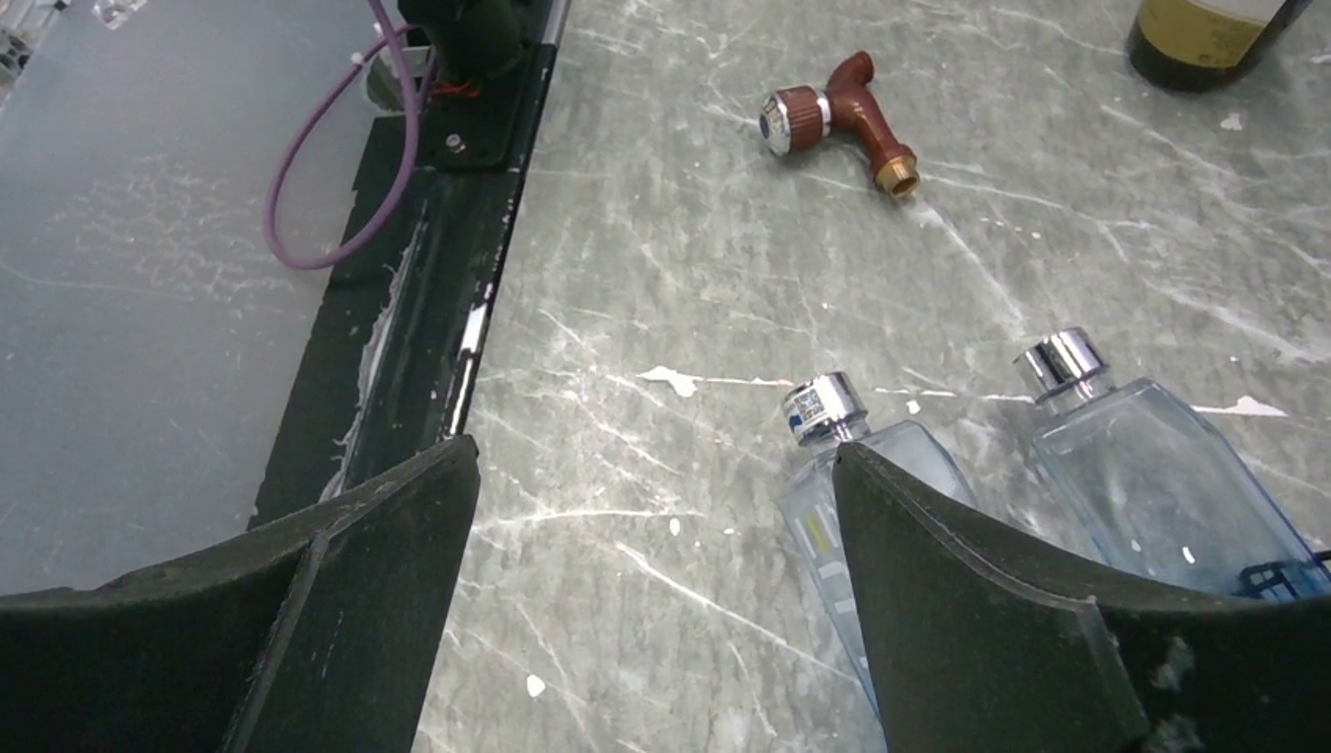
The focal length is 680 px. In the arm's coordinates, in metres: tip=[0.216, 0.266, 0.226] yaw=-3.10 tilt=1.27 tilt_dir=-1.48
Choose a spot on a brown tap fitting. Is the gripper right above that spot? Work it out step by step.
Brown tap fitting: pixel (805, 113)
Where the gripper would land: (736, 572)
Offset right in the image ≈ 0.054 m
Offset up in the image ≈ 0.260 m
Image right, in the arm's axes = (cos(yaw), sin(yaw)) = (cos(-3.10), sin(-3.10)) = (-0.999, -0.042)
Image up, in the arm's axes = (-sin(yaw), cos(yaw)) = (0.042, -0.999)
Move = offset right × image right + offset up × image up = 0.054 × (-0.999, -0.042) + 0.260 × (0.042, -0.999) = (-0.043, -0.262) m
Target = tip + move = (0.216, 0.266) + (-0.043, -0.262) = (0.173, 0.004) m
Length of the move = √((-0.043)² + (-0.262)²) = 0.266 m
Lined up (within 0.02 m)? 0.266 ≥ 0.02, so no
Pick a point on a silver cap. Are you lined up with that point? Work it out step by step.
Silver cap: pixel (820, 407)
Where the gripper would land: (736, 572)
Offset right in the image ≈ 0.046 m
Offset up in the image ≈ 0.060 m
Image right, in the arm's axes = (cos(yaw), sin(yaw)) = (cos(-3.10), sin(-3.10)) = (-0.999, -0.042)
Image up, in the arm's axes = (-sin(yaw), cos(yaw)) = (0.042, -0.999)
Move = offset right × image right + offset up × image up = 0.046 × (-0.999, -0.042) + 0.060 × (0.042, -0.999) = (-0.043, -0.062) m
Target = tip + move = (0.216, 0.266) + (-0.043, -0.062) = (0.173, 0.204) m
Length of the move = √((-0.043)² + (-0.062)²) = 0.075 m
Lined up (within 0.02 m)? 0.075 ≥ 0.02, so no
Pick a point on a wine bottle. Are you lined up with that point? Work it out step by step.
Wine bottle: pixel (1199, 43)
Where the gripper would land: (736, 572)
Offset right in the image ≈ 0.272 m
Offset up in the image ≈ 0.274 m
Image right, in the arm's axes = (cos(yaw), sin(yaw)) = (cos(-3.10), sin(-3.10)) = (-0.999, -0.042)
Image up, in the arm's axes = (-sin(yaw), cos(yaw)) = (0.042, -0.999)
Move = offset right × image right + offset up × image up = 0.272 × (-0.999, -0.042) + 0.274 × (0.042, -0.999) = (-0.260, -0.285) m
Target = tip + move = (0.216, 0.266) + (-0.260, -0.285) = (-0.044, -0.019) m
Length of the move = √((-0.260)² + (-0.285)²) = 0.386 m
Lined up (within 0.02 m)? 0.386 ≥ 0.02, so no
